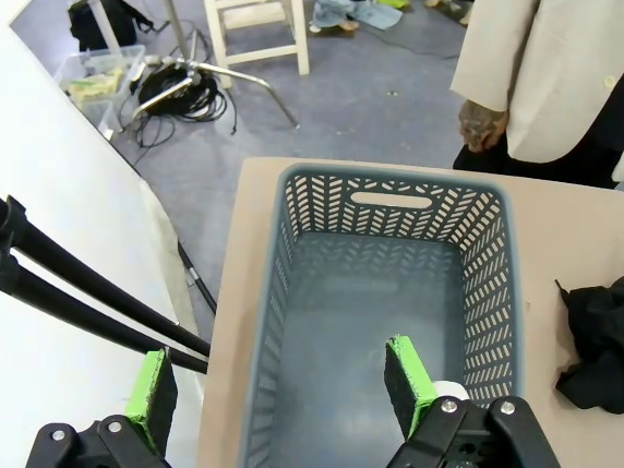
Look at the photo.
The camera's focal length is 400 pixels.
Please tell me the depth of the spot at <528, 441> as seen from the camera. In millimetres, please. 78mm, roughly.
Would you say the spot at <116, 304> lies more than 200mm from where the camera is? yes
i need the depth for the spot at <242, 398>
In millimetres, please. Its depth is about 398mm.
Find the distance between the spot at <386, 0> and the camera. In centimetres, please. About 201cm.
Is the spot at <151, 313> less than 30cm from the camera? no
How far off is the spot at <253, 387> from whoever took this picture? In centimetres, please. About 29cm.
